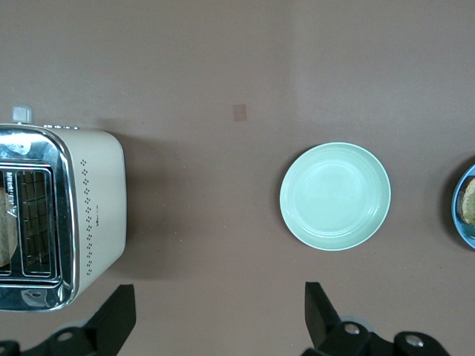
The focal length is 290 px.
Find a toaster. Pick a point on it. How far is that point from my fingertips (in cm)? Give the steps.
Where the fingertips would meet: at (221, 289), depth ≈ 16.4 cm
Toaster: at (62, 215), depth ≈ 36.3 cm
Ahead = object depth − fingertip depth = 36.3 − 16.4 = 19.9 cm
Right of the fingertips ≈ -21.5 cm
Down from the fingertips ≈ -1.9 cm
Straight-line distance = √(ahead² + right² + down²) = √(19.9² + (-21.5)² + (-1.9)²) = 29.4 cm
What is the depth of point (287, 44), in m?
0.499
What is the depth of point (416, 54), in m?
0.499
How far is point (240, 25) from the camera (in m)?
0.496
